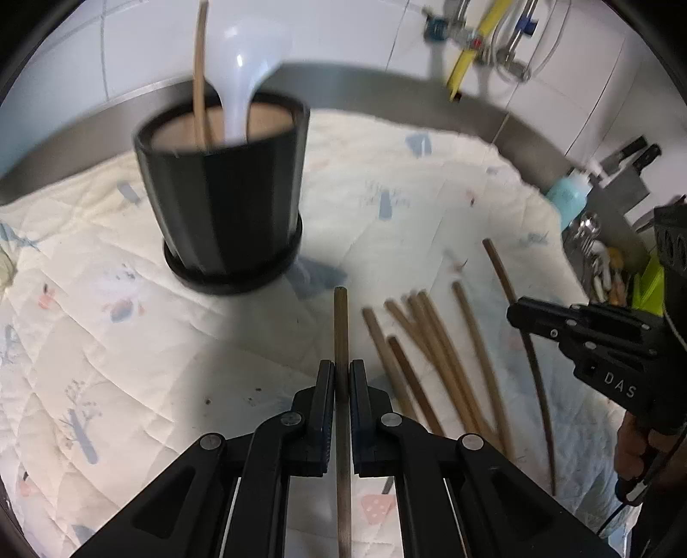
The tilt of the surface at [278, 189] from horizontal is 89 degrees.
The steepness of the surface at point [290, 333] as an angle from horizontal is 0 degrees.
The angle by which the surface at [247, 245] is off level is 89 degrees.
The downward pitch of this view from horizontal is 54 degrees.
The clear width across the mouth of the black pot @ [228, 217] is 8.8 cm.
